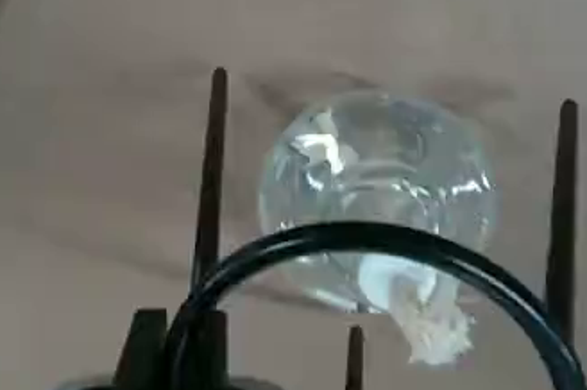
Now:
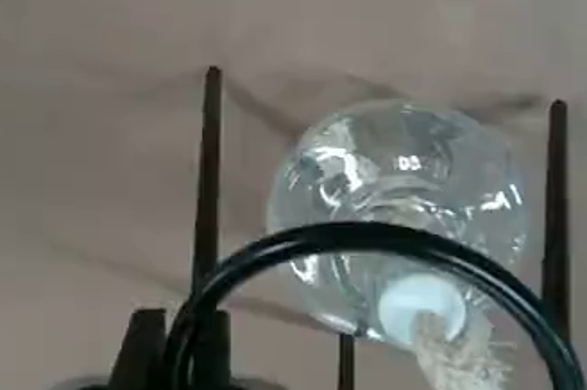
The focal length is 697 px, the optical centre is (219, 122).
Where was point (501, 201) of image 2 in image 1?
[472, 185]
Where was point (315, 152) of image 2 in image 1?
[302, 140]
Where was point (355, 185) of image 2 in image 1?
[337, 168]
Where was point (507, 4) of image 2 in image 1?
[480, 5]
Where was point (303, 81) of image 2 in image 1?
[292, 77]
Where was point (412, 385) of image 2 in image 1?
[397, 363]
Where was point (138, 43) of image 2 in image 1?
[139, 43]
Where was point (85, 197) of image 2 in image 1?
[88, 188]
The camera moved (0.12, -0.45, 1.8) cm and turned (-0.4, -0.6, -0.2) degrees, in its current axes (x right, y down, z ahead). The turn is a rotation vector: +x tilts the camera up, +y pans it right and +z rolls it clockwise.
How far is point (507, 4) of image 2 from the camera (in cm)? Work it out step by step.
Match in image 1: (480, 5)
Lens distortion: small
Corrected for the turn = (480, 5) rotated by (0.4, 0.6, 0.2) degrees = (489, 0)
Disparity in x = 489 - 507 = -18 px
Pixels from centre = 489 - 219 = 270 px
Depth = (focal length * move right - pixels from centre * move ahead) / disparity = (697 * 0.12 - 270 * 1.8) / (-18) = (83.64 - 486) / (-18) = -402.36 / (-18) = 22.4 cm
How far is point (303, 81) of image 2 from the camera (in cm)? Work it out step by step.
Match in image 1: (292, 77)
Lens distortion: small
Corrected for the turn = (292, 77) rotated by (0.4, 0.6, 0.2) degrees = (300, 72)
Disparity in y = 72 - 81 = -9 px, too small to triangulate
Depth by eye ~ 24.8 cm
